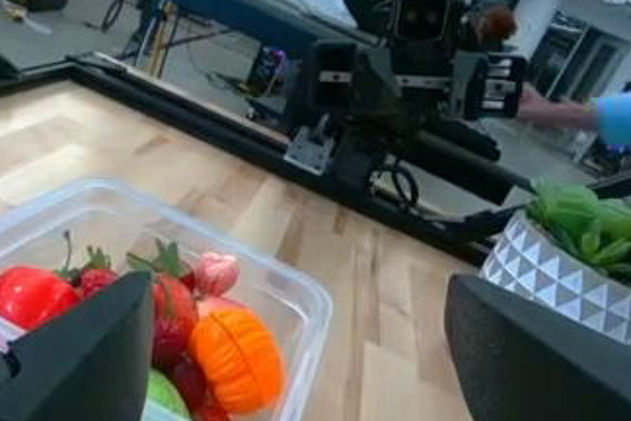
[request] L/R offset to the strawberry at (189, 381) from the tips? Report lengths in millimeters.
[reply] Roughly 36 millimeters left.
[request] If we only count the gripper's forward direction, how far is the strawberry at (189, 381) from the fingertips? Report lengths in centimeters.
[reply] 15.0 centimeters along the approach axis.
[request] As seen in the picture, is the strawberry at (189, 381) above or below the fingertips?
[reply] The strawberry at (189, 381) appears below the fingertips in the picture.
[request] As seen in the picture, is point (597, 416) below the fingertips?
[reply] Yes.
